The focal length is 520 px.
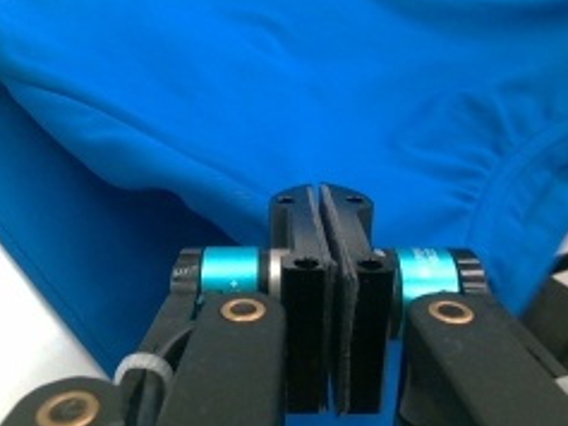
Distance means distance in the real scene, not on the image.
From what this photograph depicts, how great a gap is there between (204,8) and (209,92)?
46mm

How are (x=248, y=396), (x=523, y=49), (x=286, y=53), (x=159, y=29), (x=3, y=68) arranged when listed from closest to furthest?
(x=248, y=396)
(x=3, y=68)
(x=159, y=29)
(x=286, y=53)
(x=523, y=49)

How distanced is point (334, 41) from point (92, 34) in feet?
0.347

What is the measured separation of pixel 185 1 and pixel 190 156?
80 millimetres

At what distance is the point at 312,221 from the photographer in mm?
101

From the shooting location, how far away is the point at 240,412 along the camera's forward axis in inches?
2.16

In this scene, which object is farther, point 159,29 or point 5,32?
point 159,29

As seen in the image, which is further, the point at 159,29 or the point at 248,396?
the point at 159,29

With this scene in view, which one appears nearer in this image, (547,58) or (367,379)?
(367,379)

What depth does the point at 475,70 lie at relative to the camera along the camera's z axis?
258 mm

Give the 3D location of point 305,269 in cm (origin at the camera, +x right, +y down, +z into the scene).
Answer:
(0.3, 0.9, 8.2)

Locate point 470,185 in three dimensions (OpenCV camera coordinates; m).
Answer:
(0.076, -0.011, 0.214)

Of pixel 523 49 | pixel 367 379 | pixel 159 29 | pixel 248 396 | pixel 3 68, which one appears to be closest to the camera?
pixel 248 396

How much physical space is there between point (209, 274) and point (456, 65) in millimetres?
210

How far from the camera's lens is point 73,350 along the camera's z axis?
5.66 inches

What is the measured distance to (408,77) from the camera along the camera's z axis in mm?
242

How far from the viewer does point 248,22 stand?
0.226m

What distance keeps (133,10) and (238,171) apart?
8.0cm

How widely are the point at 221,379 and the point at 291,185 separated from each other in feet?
0.440

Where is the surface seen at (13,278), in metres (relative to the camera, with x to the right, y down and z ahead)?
(-0.078, 0.019, 0.147)

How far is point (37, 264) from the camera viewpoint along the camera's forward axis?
151 mm

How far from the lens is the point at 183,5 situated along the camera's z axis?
0.216 m

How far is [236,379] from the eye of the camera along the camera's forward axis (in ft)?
0.197
